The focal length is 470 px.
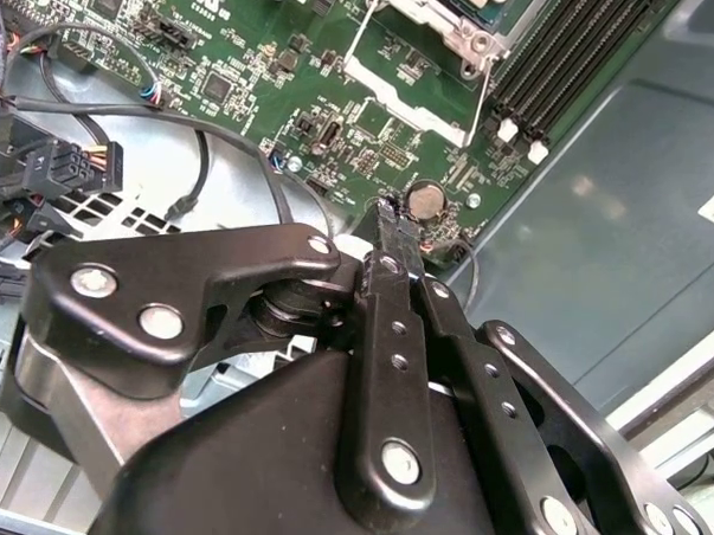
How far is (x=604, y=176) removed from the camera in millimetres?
207

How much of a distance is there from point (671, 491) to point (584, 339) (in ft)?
0.287

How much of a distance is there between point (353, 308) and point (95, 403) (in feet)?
0.193

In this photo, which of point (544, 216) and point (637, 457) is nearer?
point (637, 457)

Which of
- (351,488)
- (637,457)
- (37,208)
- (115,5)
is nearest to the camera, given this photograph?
(351,488)

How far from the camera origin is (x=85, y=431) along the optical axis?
2.53 inches

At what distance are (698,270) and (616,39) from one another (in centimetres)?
13.3

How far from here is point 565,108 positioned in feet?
0.773

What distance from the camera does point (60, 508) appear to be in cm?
39.3

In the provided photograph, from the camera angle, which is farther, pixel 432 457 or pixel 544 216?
pixel 544 216

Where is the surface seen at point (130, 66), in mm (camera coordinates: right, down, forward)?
(-110, -97, 222)

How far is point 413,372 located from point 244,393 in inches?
1.17

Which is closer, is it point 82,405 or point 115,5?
point 82,405

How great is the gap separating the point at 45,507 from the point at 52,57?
0.369m

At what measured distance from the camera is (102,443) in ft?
0.202

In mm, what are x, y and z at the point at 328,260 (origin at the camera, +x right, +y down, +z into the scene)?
(-7, -2, 111)

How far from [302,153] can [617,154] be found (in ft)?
0.493

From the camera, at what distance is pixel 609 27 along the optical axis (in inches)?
8.61

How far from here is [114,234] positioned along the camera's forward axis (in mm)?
235

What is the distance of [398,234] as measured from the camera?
15.0cm

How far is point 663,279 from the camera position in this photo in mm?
157

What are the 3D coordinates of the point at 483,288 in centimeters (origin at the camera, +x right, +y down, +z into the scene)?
(6.7, 1.1, 24.9)

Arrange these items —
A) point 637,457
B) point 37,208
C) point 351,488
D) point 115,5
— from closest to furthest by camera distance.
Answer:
point 351,488 < point 637,457 < point 37,208 < point 115,5
